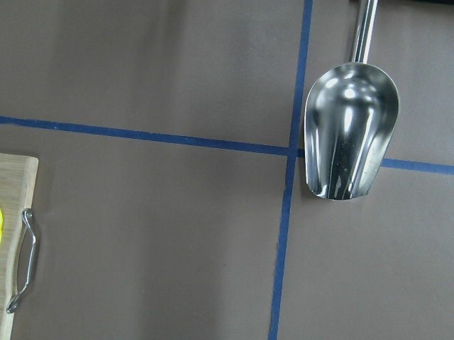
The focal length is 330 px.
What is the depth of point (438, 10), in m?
0.395
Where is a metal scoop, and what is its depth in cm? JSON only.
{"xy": [350, 130], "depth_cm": 35.5}
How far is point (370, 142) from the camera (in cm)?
35.3
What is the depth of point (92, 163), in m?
0.397
